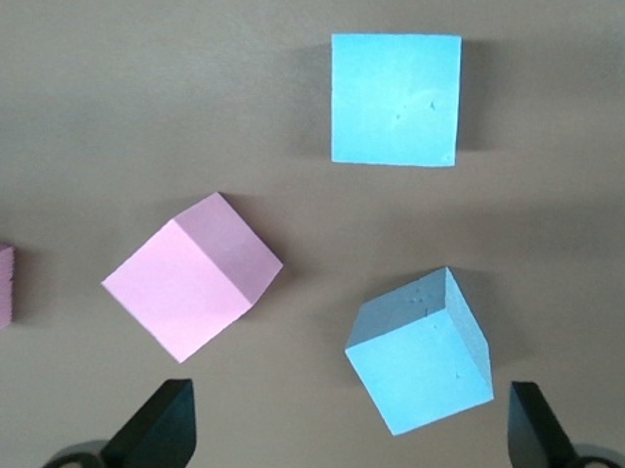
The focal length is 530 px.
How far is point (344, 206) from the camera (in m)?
0.329
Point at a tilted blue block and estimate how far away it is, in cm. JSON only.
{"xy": [419, 352], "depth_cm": 28.2}
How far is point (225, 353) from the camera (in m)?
0.365
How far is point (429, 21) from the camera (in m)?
0.295
